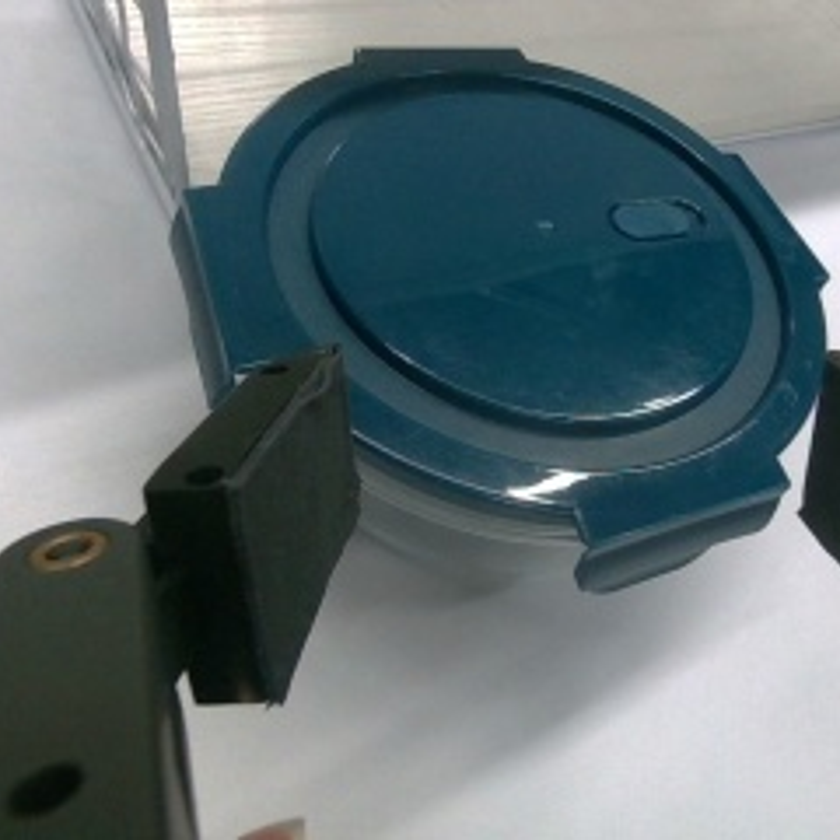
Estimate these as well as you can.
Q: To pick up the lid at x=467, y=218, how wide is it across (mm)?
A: 139 mm
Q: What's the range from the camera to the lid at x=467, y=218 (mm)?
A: It's about 177 mm away.
